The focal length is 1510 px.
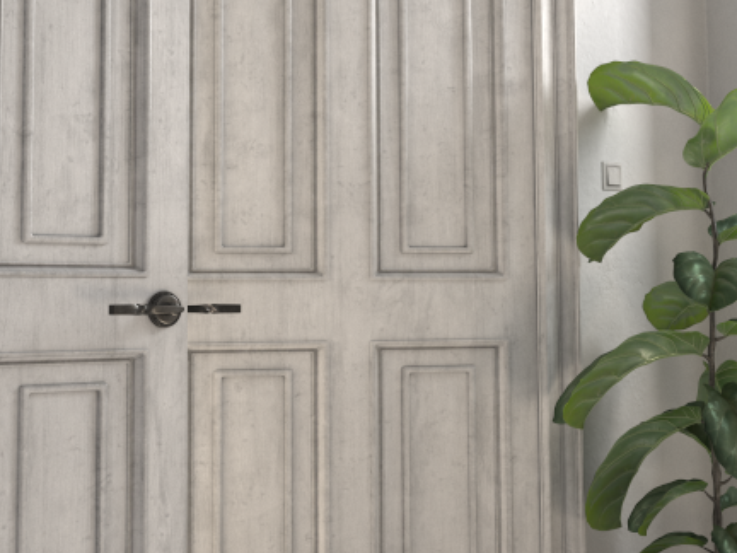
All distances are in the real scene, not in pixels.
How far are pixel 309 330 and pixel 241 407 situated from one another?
0.26 m

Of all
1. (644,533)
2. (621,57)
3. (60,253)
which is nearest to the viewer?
(60,253)

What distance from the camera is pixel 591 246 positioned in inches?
157

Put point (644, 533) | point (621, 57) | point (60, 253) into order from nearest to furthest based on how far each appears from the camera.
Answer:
point (60, 253), point (644, 533), point (621, 57)

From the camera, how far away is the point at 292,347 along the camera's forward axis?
12.7ft

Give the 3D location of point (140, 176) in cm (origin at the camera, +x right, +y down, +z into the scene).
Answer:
(-50, -22, 331)

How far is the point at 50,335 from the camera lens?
317 centimetres

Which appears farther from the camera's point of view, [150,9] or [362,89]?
[362,89]

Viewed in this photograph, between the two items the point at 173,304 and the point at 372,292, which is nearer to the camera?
the point at 173,304

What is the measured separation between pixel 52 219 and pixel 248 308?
29.8 inches

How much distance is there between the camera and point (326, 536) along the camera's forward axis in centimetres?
387

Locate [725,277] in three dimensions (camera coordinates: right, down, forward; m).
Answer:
(0.87, 0.00, 3.68)

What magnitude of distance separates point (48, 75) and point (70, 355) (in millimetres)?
591

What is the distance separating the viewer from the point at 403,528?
3943mm

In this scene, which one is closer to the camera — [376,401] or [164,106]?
[164,106]

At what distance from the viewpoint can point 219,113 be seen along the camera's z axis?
12.6 ft

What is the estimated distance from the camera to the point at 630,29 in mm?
4280

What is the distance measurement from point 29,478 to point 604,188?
1.82m

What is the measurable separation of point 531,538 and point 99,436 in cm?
130

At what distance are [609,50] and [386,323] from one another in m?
1.03

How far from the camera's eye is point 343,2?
12.8ft

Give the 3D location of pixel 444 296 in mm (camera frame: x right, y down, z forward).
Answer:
(199, 50, 3968)

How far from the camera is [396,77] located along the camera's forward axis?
3965mm
